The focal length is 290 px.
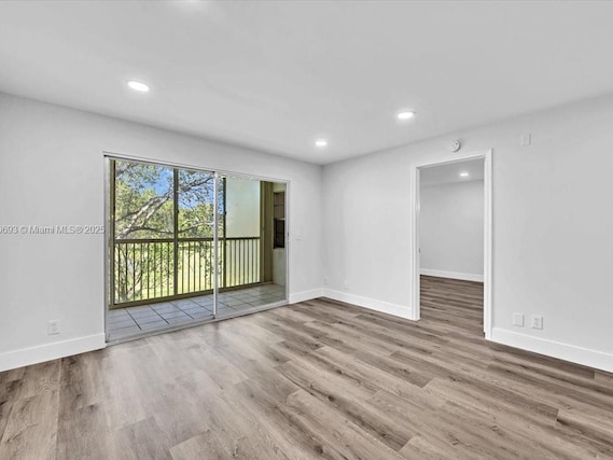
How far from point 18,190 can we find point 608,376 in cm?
536

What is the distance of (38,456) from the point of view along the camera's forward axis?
1593 mm

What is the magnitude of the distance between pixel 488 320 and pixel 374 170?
2.49 meters

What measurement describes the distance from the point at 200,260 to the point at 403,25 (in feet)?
15.5

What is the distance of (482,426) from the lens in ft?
5.87

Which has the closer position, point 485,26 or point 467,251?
point 485,26

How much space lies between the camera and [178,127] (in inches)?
134

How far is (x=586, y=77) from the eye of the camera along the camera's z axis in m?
2.21

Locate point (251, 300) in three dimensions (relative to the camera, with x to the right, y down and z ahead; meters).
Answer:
(-0.93, 1.19, 4.96)

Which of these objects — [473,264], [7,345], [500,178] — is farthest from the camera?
[473,264]

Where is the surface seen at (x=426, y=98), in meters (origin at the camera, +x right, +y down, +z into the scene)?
(1.09, -1.19, 2.61)

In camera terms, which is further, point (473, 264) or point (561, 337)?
point (473, 264)

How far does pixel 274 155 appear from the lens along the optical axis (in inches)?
181

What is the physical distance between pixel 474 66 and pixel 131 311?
5097 millimetres

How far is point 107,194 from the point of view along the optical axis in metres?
3.11

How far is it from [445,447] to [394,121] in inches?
113

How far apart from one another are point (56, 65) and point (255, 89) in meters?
1.43

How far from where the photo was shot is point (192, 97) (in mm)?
2639

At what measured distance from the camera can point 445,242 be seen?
748 centimetres

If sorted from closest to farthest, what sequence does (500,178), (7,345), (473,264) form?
1. (7,345)
2. (500,178)
3. (473,264)

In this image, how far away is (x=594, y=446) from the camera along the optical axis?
161 cm

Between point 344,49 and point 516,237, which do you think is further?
point 516,237

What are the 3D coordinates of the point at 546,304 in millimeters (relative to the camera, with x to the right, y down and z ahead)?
(2377, 734, 2807)
